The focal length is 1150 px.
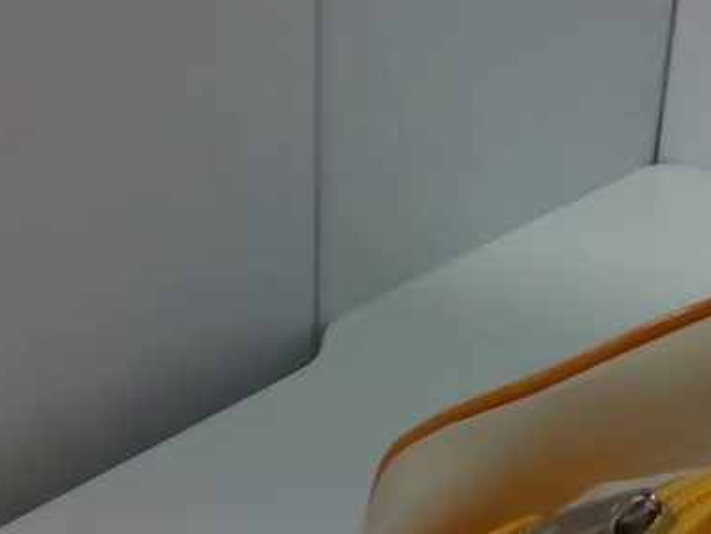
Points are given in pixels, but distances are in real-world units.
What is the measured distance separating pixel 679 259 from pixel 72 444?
381mm

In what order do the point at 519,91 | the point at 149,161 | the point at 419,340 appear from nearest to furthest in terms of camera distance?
the point at 149,161, the point at 419,340, the point at 519,91

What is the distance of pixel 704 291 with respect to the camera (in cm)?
61.6

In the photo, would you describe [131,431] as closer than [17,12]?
No

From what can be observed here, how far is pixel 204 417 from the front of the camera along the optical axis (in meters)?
0.49

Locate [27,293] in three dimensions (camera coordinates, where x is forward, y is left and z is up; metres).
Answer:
(0.399, 0.115, -0.009)

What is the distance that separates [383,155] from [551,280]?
0.12 meters

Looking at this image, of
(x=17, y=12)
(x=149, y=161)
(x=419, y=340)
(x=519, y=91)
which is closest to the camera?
(x=17, y=12)

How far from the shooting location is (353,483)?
0.42 m

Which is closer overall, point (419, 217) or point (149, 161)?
point (149, 161)

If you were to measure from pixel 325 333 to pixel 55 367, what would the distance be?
16.7cm

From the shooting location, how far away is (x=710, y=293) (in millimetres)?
612

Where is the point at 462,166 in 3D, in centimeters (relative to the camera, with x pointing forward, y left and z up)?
(63.9, -5.9, 5.5)

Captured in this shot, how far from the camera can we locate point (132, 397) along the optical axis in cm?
45.3

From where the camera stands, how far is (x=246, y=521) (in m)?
0.40

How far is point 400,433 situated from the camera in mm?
460

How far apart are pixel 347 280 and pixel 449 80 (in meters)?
0.12

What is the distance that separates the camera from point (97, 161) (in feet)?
1.36

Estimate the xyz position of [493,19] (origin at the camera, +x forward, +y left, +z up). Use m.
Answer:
(0.633, -0.075, 0.134)

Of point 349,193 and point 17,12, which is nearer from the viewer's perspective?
point 17,12

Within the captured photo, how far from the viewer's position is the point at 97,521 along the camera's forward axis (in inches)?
15.58

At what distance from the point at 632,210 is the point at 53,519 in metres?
0.48

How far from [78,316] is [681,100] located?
1.863ft
